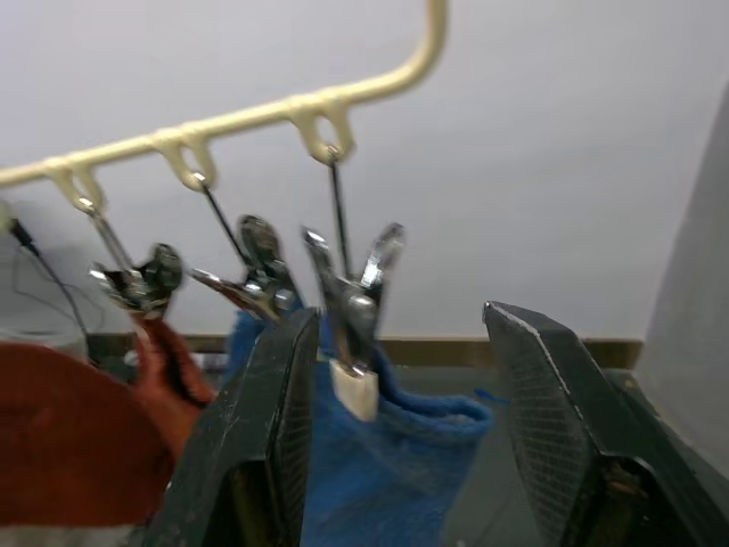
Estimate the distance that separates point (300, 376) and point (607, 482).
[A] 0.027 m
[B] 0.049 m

B

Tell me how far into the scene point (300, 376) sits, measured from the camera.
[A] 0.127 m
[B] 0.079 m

B

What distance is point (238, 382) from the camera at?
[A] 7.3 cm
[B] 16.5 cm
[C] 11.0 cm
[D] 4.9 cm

A

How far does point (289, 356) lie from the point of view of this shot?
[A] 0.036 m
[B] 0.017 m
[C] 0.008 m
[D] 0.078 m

D

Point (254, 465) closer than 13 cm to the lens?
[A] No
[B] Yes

B

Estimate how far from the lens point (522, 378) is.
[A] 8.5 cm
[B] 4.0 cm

A

